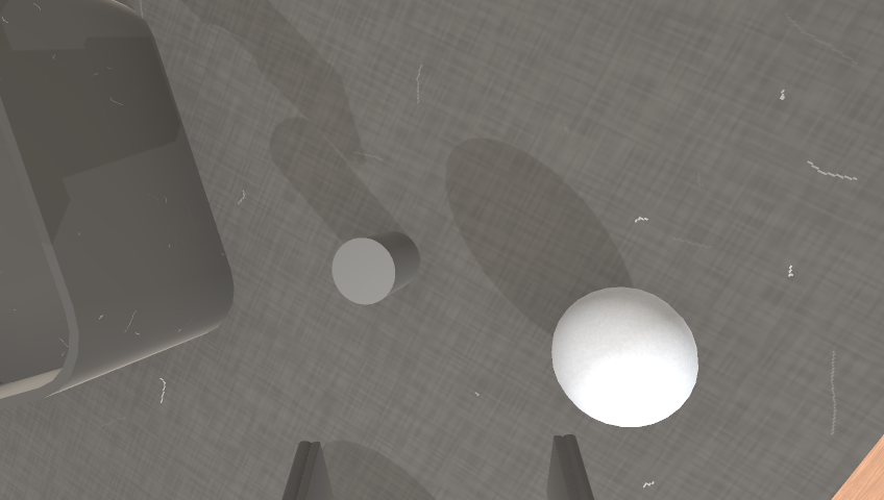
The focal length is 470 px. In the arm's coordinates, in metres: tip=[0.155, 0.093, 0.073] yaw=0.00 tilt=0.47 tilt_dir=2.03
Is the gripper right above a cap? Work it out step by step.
Cap: pixel (374, 266)
Spot straight below the gripper: (481, 366)
Error right in the image: about -0.029 m
Error up in the image: about 0.043 m
Image right, in the arm's axes = (cos(yaw), sin(yaw)) = (cos(0.00), sin(0.00)) = (1.000, 0.000)
Image up, in the arm's axes = (-sin(yaw), cos(yaw)) = (0.000, 1.000)
Move = error right * image right + error up * image up = -0.029 * (1.000, 0.000) + 0.043 * (0.000, 1.000) = (-0.029, 0.043) m
Goal = tip + move = (0.155, 0.093) + (-0.029, 0.043) = (0.126, 0.136) m
Distance to move = sqrt((-0.029)^2 + 0.043^2) = 0.052 m
Lined up (within 0.02 m)? 0.052 >= 0.02, so no
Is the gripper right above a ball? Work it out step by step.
Ball: pixel (624, 356)
Spot straight below the gripper: (481, 366)
Error right in the image: about 0.045 m
Error up in the image: about 0.020 m
Image right, in the arm's axes = (cos(yaw), sin(yaw)) = (cos(0.00), sin(0.00)) = (1.000, 0.000)
Image up, in the arm's axes = (-sin(yaw), cos(yaw)) = (0.000, 1.000)
Move = error right * image right + error up * image up = 0.045 * (1.000, 0.000) + 0.020 * (0.000, 1.000) = (0.045, 0.020) m
Goal = tip + move = (0.155, 0.093) + (0.045, 0.020) = (0.200, 0.113) m
Distance to move = sqrt(0.045^2 + 0.020^2) = 0.049 m
Lined up (within 0.02 m)? 0.049 >= 0.02, so no
